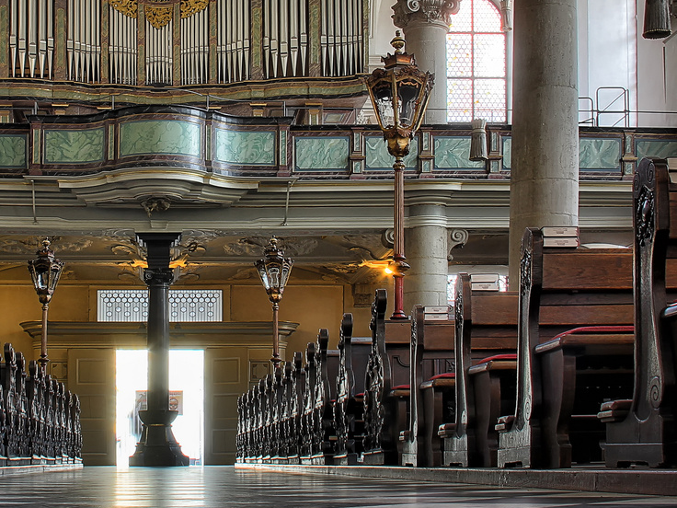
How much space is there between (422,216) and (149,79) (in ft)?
17.7

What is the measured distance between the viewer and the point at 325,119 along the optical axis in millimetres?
20069

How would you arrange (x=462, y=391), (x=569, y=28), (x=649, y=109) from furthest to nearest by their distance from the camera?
(x=649, y=109) → (x=569, y=28) → (x=462, y=391)

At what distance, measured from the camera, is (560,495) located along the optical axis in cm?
382

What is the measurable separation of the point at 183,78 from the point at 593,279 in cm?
1525

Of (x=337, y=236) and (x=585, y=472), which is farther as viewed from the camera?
(x=337, y=236)

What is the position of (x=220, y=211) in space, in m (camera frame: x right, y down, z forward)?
(-1.62, -0.58, 17.64)

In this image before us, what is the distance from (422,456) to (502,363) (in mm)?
1722

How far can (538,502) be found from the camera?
3254mm

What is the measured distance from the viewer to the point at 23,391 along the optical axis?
46.3 ft

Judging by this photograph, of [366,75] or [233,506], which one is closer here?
[233,506]

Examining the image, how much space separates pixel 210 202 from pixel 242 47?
3.87 m

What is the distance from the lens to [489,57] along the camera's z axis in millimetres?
26538

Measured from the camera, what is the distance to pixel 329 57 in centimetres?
1992

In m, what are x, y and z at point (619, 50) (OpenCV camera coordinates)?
(4.69, -3.44, 22.29)

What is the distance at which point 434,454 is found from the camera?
25.6ft

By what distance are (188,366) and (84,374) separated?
6.84ft

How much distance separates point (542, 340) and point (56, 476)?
4854mm

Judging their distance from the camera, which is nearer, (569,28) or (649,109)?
(569,28)

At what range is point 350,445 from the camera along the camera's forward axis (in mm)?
10791

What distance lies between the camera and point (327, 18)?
791 inches

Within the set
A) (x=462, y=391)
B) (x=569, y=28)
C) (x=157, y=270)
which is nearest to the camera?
(x=462, y=391)

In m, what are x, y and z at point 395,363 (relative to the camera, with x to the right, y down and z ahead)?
(0.39, 0.77, 9.36)
